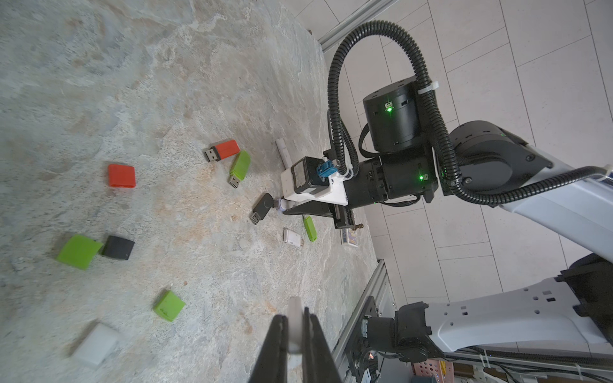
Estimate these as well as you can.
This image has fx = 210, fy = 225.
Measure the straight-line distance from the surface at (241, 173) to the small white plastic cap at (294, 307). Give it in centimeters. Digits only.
21.1
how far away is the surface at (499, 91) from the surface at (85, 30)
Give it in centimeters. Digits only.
79.0
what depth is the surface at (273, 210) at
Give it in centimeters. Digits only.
32.1
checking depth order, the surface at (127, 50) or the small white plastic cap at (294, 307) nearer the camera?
small white plastic cap at (294, 307)
